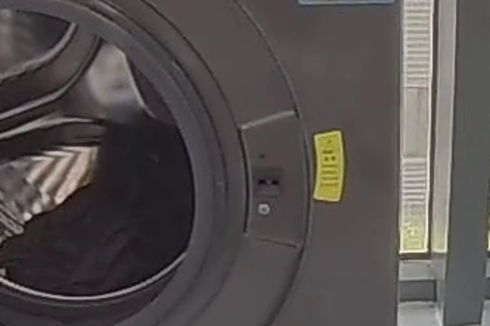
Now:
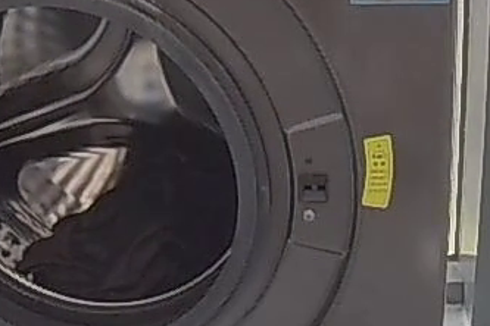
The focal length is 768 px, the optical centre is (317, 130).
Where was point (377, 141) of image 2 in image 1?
[327, 137]
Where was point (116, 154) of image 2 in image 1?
[89, 153]
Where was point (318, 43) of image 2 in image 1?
[269, 42]
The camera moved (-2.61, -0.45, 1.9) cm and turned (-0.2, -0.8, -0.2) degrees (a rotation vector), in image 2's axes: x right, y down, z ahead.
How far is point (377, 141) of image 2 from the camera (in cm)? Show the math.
Same point in image 1: (327, 137)
Lens distortion: small
With the camera's turn undone = (327, 137) rotated by (0.2, 0.8, 0.2) degrees = (338, 134)
Parallax in x = 338 − 377 = -39 px
Pixels from centre = 338 − 317 = 21 px
Depth = (focal length × move right − pixels from centre × move ahead) ÷ parallax = (768 × (-2.61) − 21 × 1.9) ÷ (-39) = (-2004.48 − 39.9) ÷ (-39) = -2044.38 ÷ (-39) = 52.4 cm
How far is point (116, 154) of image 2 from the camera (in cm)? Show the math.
Same point in image 1: (89, 153)
Lens distortion: too large to triangulate
Depth by eye ≈ 60.3 cm
